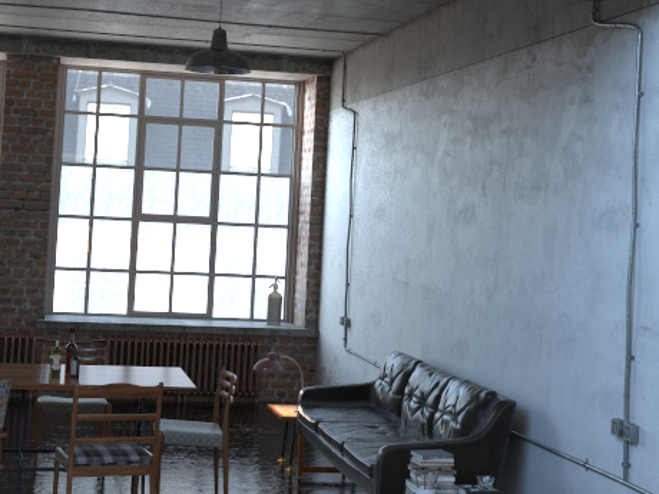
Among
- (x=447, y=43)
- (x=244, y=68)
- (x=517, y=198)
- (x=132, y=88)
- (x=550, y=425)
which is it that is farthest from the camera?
(x=132, y=88)

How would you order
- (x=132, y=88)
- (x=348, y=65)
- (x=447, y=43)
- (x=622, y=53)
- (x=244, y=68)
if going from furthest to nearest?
(x=132, y=88), (x=348, y=65), (x=447, y=43), (x=244, y=68), (x=622, y=53)

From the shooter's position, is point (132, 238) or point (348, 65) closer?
point (348, 65)

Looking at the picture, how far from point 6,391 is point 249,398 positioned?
664 centimetres

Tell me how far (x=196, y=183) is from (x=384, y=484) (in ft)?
24.9

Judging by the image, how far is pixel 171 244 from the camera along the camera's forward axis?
14862 millimetres

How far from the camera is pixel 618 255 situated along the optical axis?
23.0ft

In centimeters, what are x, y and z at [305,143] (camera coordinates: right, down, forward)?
(-28, -121, 1482)

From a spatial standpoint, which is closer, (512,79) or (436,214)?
(512,79)

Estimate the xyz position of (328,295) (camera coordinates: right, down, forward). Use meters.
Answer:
(-0.01, 0.53, 13.98)

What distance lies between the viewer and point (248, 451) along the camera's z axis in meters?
11.4

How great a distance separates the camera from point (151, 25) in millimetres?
12320

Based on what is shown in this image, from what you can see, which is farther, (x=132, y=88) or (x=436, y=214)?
(x=132, y=88)

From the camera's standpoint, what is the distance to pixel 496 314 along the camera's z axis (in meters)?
8.84

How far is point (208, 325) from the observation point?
1415cm

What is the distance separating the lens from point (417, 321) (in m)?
10.7

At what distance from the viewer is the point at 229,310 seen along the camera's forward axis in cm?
1504

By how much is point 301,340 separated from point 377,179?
9.71ft

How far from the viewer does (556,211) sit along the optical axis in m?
7.86

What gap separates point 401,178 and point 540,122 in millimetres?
3232

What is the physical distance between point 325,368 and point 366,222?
2.18 m

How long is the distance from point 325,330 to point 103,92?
378 cm

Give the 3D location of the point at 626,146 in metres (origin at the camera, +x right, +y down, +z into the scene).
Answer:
(1.62, -0.55, 6.94)
